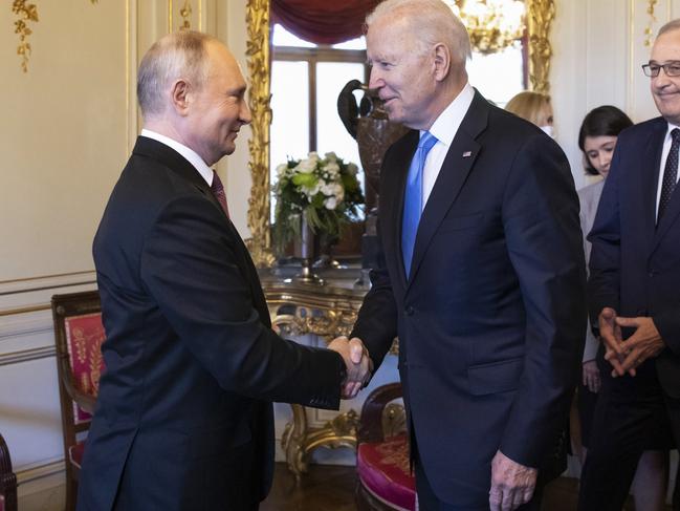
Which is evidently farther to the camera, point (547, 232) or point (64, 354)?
point (64, 354)

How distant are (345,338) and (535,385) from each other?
635 mm

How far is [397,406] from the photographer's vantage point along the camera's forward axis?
3.67 meters

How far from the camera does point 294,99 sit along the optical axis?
4484 mm

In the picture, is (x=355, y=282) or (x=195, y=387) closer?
(x=195, y=387)

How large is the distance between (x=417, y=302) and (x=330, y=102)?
272cm

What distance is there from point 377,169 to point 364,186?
38 cm

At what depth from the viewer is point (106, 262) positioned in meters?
1.71

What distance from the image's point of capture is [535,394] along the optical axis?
66.9 inches

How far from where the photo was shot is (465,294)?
5.85 feet

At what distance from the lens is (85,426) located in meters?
3.40

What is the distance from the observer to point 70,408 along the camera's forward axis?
11.1 ft

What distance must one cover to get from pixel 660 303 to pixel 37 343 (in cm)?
250

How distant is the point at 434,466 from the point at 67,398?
201 centimetres

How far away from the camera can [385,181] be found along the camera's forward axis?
2.11 meters

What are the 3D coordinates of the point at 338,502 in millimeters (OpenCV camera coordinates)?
(-5, 1198, 3965)

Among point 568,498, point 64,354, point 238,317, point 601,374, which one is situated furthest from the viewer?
point 568,498

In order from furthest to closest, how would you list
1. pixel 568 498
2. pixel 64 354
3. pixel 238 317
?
pixel 568 498, pixel 64 354, pixel 238 317

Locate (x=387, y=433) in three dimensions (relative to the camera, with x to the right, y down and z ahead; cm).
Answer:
(19, 73, 335)

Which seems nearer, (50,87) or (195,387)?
(195,387)

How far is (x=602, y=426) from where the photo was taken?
108 inches

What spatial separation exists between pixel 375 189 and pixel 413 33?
7.77 feet

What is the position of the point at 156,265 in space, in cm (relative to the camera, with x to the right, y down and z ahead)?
(-36, 2, 161)
